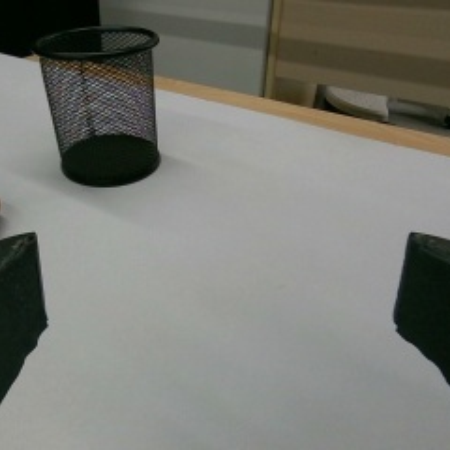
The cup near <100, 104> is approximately 75 mm in width.
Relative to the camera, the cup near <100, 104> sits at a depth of 278 mm.
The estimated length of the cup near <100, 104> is 127 mm.
